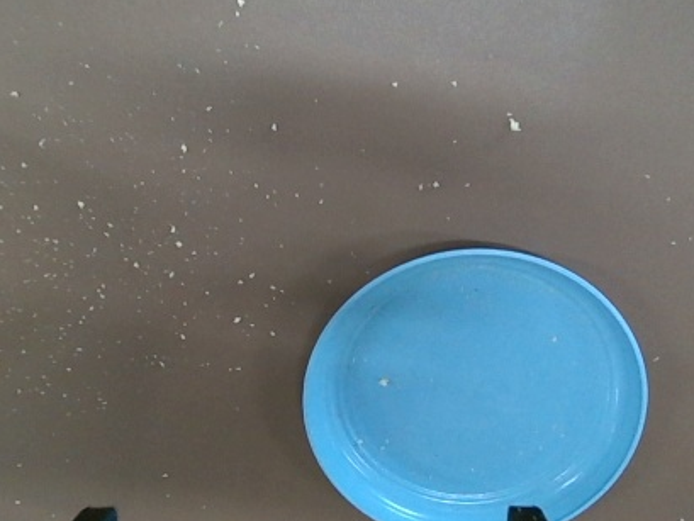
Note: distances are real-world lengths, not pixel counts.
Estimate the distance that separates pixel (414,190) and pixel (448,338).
89 mm
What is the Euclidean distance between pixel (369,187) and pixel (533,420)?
175 mm
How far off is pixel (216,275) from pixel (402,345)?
117 mm
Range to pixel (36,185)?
375 mm
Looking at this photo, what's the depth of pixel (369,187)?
364 mm
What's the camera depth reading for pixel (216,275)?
387 mm
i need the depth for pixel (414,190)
363 mm
